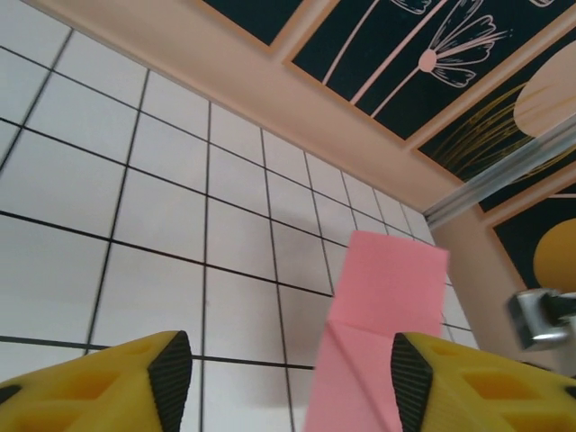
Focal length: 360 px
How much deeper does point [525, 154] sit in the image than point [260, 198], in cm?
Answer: 29 centimetres
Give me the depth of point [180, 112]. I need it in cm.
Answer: 50 centimetres
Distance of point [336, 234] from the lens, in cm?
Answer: 59 centimetres
